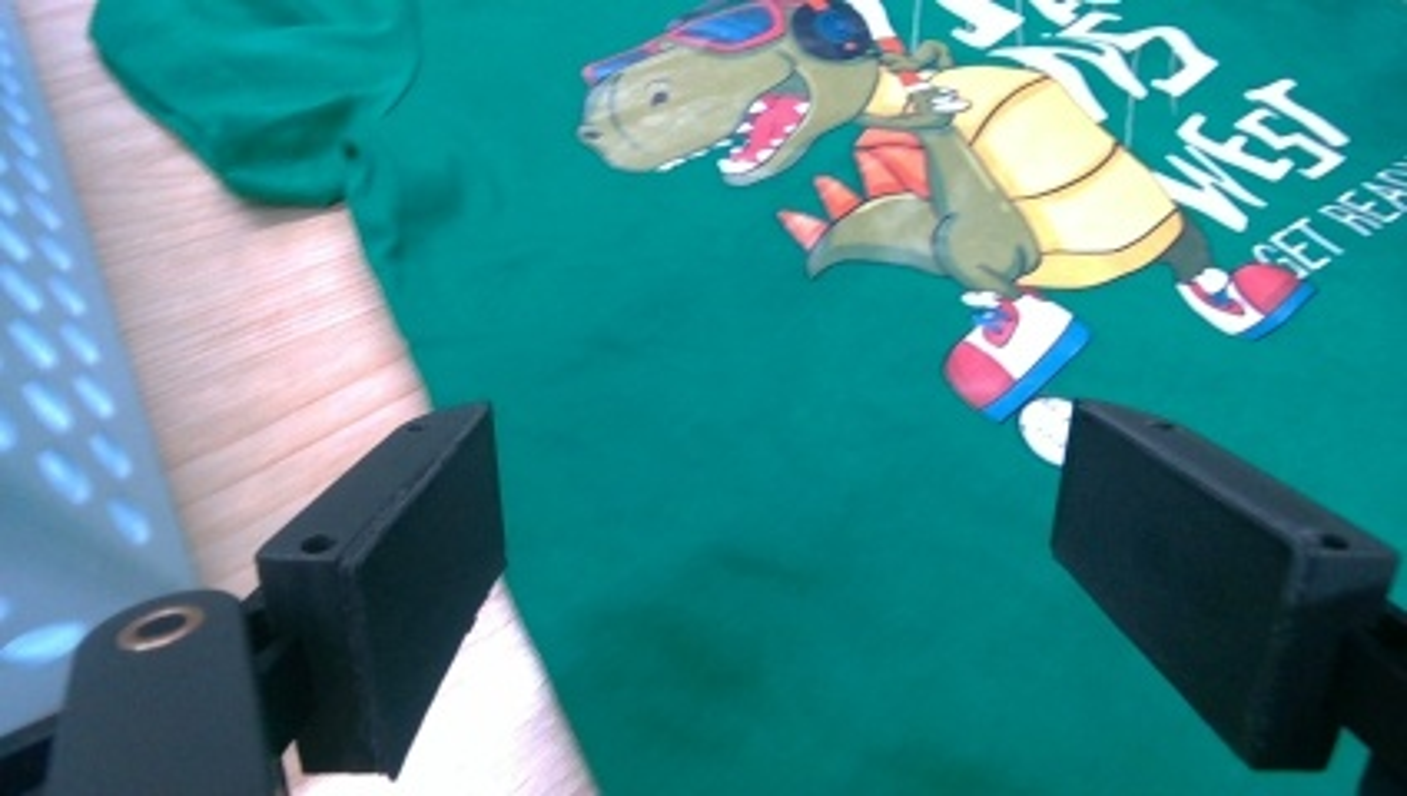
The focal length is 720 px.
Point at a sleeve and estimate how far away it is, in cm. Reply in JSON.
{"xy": [260, 74], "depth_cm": 21.7}
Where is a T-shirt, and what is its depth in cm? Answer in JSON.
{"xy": [778, 237], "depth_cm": 18.5}
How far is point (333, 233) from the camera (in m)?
0.189
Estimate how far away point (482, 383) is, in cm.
16.0
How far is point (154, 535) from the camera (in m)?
0.127
